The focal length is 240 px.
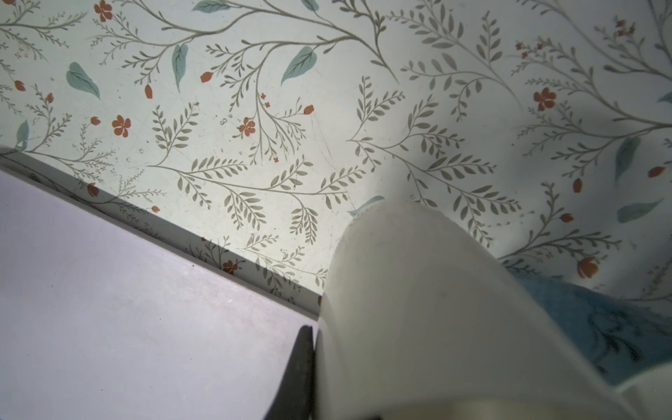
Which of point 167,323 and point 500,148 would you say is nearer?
point 500,148

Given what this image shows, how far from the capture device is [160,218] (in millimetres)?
206

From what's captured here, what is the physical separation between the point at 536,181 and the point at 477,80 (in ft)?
0.277

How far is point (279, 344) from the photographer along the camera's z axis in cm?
21.2

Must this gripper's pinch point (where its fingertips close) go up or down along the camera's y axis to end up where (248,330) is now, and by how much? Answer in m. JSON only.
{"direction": "down", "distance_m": 0.055}

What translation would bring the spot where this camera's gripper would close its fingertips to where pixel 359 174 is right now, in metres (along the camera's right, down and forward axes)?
(0.029, -0.073, 0.093)

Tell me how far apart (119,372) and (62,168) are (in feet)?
0.617

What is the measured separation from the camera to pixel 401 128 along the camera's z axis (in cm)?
17.9

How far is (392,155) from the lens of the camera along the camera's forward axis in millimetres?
183

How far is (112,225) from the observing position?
199 mm

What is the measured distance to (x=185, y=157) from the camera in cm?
19.6

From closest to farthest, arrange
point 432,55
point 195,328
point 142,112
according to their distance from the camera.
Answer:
point 432,55 < point 142,112 < point 195,328

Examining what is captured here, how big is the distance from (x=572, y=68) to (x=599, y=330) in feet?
0.531

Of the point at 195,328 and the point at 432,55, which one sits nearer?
the point at 432,55

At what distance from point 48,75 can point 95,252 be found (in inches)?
5.67

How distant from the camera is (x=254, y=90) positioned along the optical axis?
0.603ft

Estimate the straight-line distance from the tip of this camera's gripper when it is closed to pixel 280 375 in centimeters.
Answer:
16.0

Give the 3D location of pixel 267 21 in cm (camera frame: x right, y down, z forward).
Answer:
(-4.2, -12.8, 17.6)

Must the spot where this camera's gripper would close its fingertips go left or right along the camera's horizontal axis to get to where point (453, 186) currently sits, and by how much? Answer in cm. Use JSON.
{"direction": "right", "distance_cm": 10.2}

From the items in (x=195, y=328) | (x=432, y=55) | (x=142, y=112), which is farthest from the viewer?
(x=195, y=328)

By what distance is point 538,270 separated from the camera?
0.187 m

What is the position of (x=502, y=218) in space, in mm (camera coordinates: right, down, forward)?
(139, 10, 183)

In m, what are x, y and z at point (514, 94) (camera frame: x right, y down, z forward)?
(0.138, -0.075, 0.170)

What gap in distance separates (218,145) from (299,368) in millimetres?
172

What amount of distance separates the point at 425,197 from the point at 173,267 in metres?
0.222

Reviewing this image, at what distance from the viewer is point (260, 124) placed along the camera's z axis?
18.7 centimetres

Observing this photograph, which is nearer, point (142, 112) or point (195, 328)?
point (142, 112)
